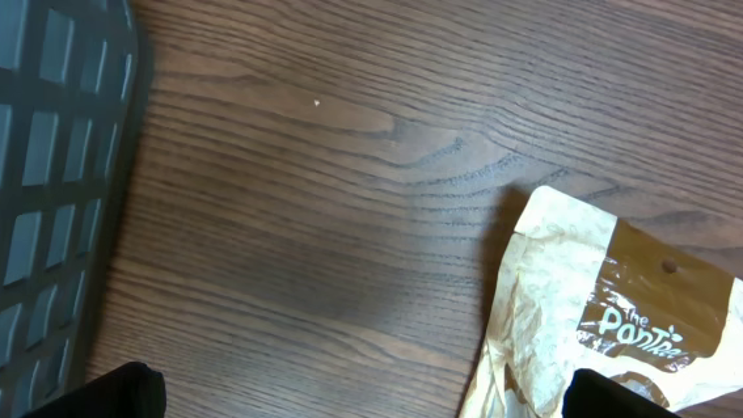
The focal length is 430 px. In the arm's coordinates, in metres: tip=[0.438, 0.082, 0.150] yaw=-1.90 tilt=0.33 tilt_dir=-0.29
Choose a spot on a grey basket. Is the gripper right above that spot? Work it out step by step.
Grey basket: at (38, 57)
Where the gripper would land: (360, 261)
Gap right in the picture: about -0.102 m
Gap up in the picture: about 0.083 m
Picture right, in the arm's axes = (cos(yaw), sin(yaw)) = (cos(-1.90), sin(-1.90)) = (-0.323, -0.946)
Picture up, in the arm's axes = (-sin(yaw), cos(yaw)) = (0.946, -0.323)
Move = gap right * picture right + gap up * picture up = -0.102 * (-0.323, -0.946) + 0.083 * (0.946, -0.323) = (0.111, 0.070) m
Target = tip + move = (0.438, 0.082) + (0.111, 0.070) = (0.549, 0.152) m
Distance to move = sqrt(0.111^2 + 0.070^2) = 0.131 m
Lined up (within 0.02 m)? 0.131 >= 0.02, so no
